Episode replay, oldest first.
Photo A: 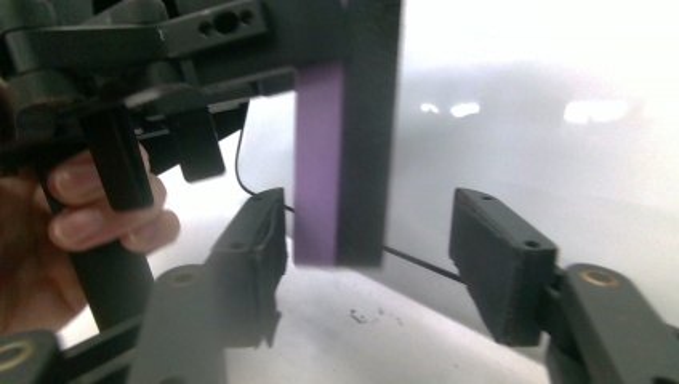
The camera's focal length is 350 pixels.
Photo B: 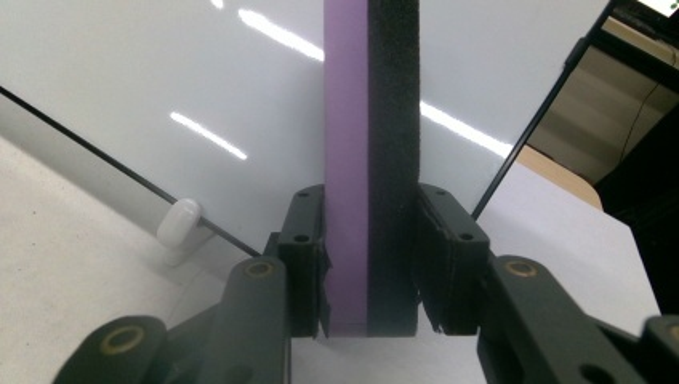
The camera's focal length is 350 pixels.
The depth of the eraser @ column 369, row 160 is 9 cm.
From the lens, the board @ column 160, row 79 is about 15 cm away.
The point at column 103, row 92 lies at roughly 15 cm from the camera.
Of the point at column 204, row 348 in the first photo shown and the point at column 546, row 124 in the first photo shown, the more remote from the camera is the point at column 546, row 124 in the first photo shown.
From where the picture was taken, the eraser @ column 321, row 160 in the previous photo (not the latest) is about 8 cm away.
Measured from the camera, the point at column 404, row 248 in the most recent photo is 9 cm away.
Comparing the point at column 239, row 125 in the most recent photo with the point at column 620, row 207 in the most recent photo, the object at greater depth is the point at column 620, row 207 in the most recent photo.
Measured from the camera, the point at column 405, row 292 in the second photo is 9 cm away.
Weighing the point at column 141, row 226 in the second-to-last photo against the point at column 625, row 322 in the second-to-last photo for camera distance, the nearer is the point at column 625, row 322 in the second-to-last photo.
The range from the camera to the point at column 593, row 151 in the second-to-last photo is 13 cm.
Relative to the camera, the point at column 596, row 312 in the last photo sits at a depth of 25 cm.
